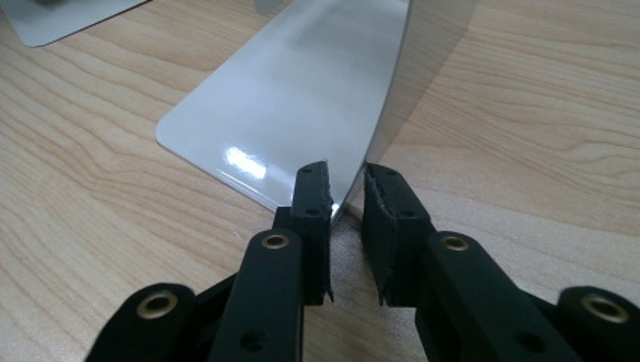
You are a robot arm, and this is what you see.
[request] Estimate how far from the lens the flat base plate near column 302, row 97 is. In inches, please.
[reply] Estimated at 5.6 in.
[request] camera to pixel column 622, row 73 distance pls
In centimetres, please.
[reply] Around 14.7 cm.
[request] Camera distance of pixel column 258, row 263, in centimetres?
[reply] It's roughly 6.4 cm from the lens.
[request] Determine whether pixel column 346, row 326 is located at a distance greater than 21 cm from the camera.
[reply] No
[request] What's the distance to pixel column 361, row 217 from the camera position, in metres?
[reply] The camera is 0.112 m from pixel column 361, row 217.
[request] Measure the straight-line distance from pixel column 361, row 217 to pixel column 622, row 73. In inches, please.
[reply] About 5.6 in.
